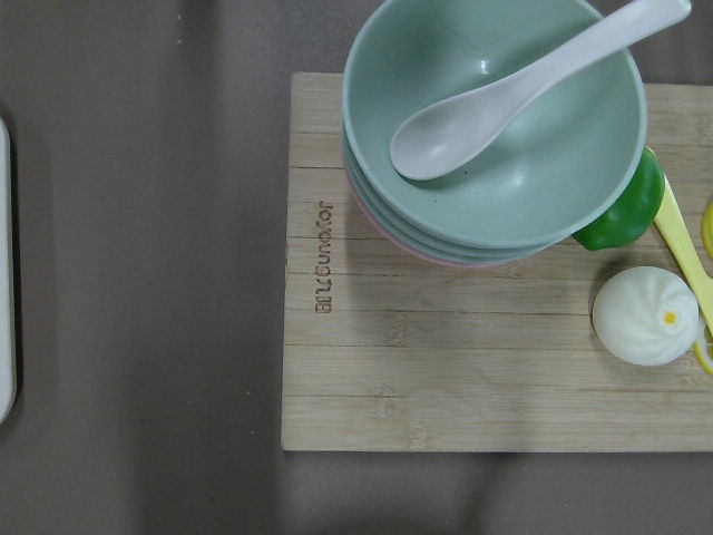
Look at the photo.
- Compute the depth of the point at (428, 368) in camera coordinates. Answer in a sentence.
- I'd say 32.1 cm.
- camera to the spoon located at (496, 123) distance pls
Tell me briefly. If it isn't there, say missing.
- About 25.5 cm from the camera.
